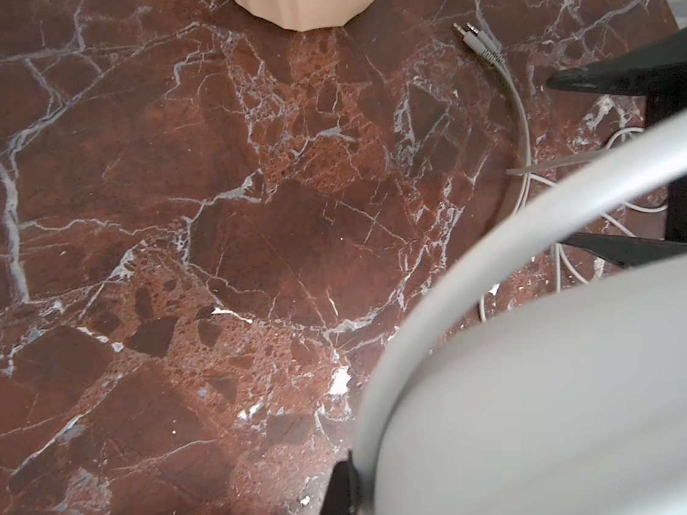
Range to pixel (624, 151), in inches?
2.1
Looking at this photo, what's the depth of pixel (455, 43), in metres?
0.366
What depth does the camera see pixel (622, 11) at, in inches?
17.4
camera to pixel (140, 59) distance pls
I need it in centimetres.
28.3
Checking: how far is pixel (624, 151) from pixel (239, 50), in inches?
12.0
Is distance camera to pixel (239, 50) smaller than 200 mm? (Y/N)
N
